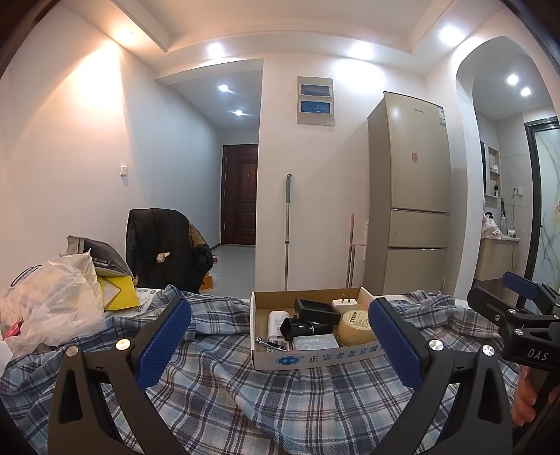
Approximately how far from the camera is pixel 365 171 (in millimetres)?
1642

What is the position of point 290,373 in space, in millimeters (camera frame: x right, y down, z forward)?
(14, 185, 248)

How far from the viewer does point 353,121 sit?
1.585 m

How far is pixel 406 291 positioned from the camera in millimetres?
1274

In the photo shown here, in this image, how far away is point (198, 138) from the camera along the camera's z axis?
3.083 metres

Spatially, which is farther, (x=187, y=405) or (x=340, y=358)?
(x=340, y=358)

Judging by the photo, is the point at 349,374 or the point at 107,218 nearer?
the point at 349,374

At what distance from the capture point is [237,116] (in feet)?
10.720

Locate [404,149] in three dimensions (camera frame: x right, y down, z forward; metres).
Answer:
(0.801, -0.557, 1.136)

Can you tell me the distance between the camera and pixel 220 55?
5.056ft

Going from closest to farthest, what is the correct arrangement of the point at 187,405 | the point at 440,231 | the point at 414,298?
the point at 187,405 < the point at 414,298 < the point at 440,231

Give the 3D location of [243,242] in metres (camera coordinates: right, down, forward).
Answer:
(-0.756, 0.120, 4.479)

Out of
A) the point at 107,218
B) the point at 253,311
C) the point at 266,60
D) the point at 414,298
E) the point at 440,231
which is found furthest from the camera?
the point at 266,60

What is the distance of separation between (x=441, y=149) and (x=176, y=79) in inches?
105.30

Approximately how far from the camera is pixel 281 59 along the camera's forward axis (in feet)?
5.031

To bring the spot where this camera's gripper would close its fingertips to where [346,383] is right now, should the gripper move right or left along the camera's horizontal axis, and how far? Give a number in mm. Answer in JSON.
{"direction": "right", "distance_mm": 88}

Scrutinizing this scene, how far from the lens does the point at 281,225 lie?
1759mm

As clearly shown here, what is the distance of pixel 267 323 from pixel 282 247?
1.422 metres

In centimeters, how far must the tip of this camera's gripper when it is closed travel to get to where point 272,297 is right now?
30.5

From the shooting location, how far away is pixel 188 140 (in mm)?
2780

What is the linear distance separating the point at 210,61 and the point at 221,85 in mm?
592

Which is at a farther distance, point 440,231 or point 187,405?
point 440,231

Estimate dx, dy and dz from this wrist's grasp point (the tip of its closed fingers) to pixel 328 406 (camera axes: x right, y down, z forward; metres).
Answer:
(0.056, 0.161, 0.056)

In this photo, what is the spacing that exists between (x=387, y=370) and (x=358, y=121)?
1865 millimetres

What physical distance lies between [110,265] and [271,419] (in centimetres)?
52.8

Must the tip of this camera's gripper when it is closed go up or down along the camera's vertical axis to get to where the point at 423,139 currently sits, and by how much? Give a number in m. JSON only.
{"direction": "up", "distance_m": 0.685}

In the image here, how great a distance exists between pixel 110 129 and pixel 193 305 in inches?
73.80
